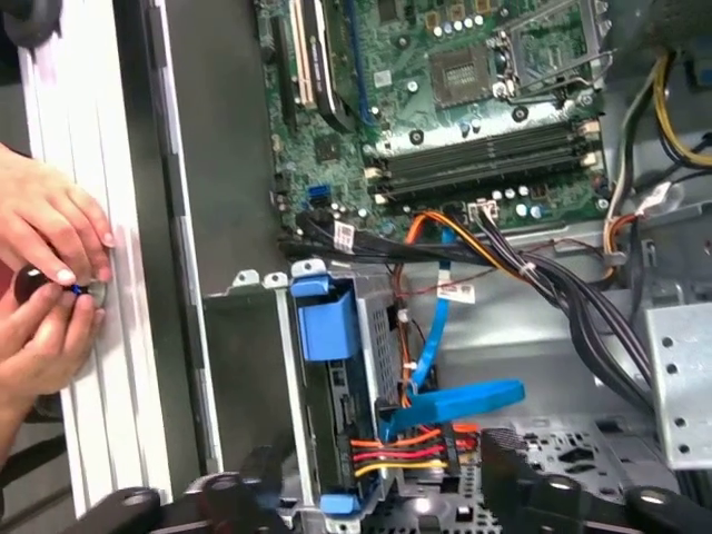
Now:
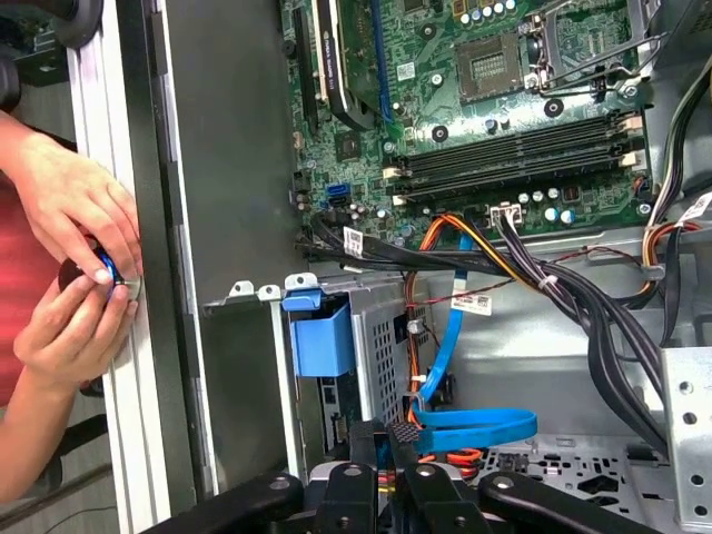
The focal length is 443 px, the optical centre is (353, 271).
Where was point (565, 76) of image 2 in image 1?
[529, 86]
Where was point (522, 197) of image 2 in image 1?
[495, 194]
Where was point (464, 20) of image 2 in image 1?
[437, 33]
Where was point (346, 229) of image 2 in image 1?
[337, 224]
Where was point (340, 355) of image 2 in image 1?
[348, 338]
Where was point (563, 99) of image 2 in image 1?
[528, 106]
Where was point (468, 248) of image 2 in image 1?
[451, 241]
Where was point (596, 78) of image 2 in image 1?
[557, 88]
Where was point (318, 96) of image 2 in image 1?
[298, 100]
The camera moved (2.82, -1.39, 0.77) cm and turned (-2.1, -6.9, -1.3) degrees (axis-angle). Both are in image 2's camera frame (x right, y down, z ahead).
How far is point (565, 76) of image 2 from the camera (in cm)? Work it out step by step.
In image 1: (529, 86)
Lens distortion: small
With the camera's turn undone = (529, 86) rotated by (2.1, 6.9, 1.3) degrees = (603, 60)
Disparity in x = 603 - 565 = 38 px
Pixels from centre = 603 - 353 = 250 px
Depth = (focal length × move right - pixels from centre × move ahead) / disparity = (443 × 2.82 - 250 × 0.77) / 38 = (1249.26 - 192.5) / 38 = 1056.76 / 38 = 27.8 cm
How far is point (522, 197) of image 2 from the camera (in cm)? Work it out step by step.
In image 1: (495, 194)
Lens distortion: small
With the camera's turn undone = (495, 194) rotated by (2.1, 6.9, 1.3) degrees = (560, 177)
Disparity in x = 560 - 522 = 38 px
Pixels from centre = 560 - 353 = 207 px
Depth = (focal length × move right - pixels from centre × move ahead) / disparity = (443 × 2.82 - 207 × 0.77) / 38 = (1249.26 - 159.39) / 38 = 1089.87 / 38 = 28.7 cm
